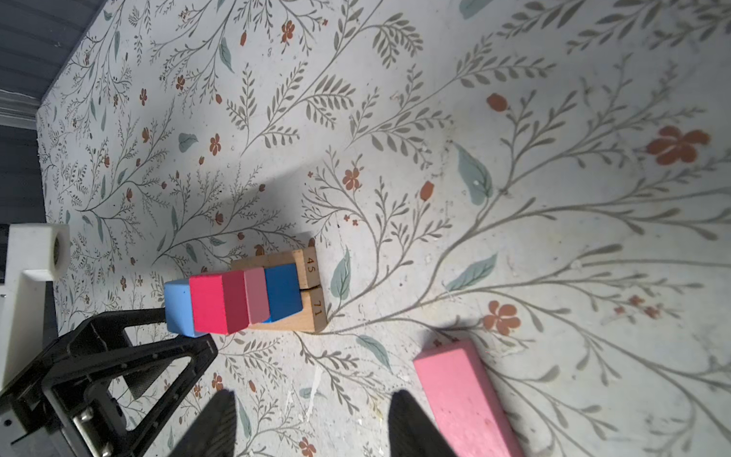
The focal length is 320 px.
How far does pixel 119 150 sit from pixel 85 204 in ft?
0.435

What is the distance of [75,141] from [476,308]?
1.862ft

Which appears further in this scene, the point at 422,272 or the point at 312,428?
the point at 312,428

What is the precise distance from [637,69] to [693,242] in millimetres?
65

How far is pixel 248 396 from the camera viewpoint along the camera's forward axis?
0.856 feet

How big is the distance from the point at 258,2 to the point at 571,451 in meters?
0.315

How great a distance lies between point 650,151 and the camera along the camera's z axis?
0.473ft

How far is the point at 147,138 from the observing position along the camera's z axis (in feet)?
1.054

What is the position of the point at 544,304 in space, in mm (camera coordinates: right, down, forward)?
(79, 32, 163)

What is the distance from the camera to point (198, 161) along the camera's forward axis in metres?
0.279

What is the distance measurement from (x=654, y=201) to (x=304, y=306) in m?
0.173

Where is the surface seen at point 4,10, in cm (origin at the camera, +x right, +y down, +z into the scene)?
(-49.6, -28.2, 36.4)

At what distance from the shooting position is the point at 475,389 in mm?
164

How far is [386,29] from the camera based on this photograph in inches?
7.47

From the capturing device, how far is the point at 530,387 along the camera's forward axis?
167mm

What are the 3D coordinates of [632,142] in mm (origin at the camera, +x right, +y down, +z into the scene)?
(103, -32, 146)

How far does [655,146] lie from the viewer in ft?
0.470

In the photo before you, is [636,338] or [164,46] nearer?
[636,338]

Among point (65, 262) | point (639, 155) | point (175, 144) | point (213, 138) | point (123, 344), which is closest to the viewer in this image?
point (639, 155)

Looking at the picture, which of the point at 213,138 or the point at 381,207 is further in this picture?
the point at 213,138

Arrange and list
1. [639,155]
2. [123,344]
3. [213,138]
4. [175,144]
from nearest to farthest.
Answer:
[639,155], [123,344], [213,138], [175,144]

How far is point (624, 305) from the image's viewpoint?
150 mm

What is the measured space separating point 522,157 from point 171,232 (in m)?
0.309
